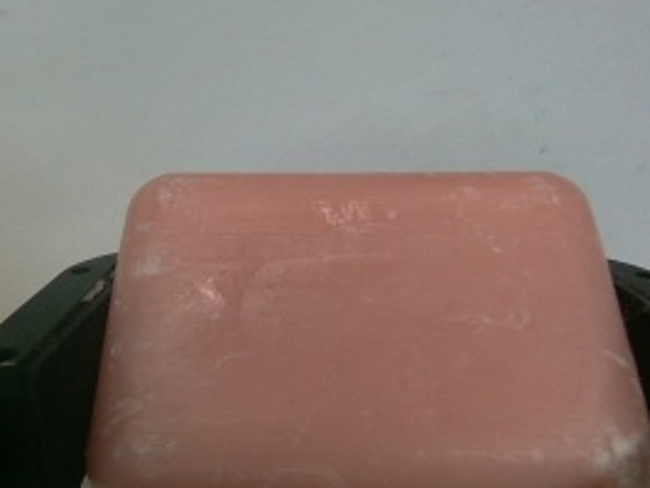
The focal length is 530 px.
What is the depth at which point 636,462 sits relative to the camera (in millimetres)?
67

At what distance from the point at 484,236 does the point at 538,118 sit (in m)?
0.079

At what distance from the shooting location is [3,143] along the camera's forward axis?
0.136 meters

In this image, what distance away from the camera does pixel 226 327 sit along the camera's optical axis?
0.237 feet

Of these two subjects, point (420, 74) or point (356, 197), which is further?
point (420, 74)

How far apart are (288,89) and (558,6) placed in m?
0.089

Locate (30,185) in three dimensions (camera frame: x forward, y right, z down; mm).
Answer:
(130, -74, -15)

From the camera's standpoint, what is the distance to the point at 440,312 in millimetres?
74

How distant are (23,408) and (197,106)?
101 millimetres

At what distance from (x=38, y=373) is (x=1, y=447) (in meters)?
0.011

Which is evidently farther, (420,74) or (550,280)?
(420,74)

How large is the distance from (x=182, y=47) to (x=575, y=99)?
11.1 centimetres

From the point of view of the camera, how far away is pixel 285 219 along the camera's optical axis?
8.0cm

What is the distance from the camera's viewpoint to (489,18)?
163 mm

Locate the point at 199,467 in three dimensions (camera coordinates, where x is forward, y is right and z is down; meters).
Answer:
(0.064, -0.015, 0.028)

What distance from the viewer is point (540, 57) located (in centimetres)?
15.5

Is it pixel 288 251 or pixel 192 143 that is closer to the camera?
pixel 288 251

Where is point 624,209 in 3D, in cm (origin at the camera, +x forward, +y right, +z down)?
(13.1, 7.1, -0.8)

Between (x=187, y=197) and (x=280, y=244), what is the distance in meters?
0.017

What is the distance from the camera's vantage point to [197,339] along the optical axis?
0.234ft

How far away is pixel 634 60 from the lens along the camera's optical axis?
156 mm
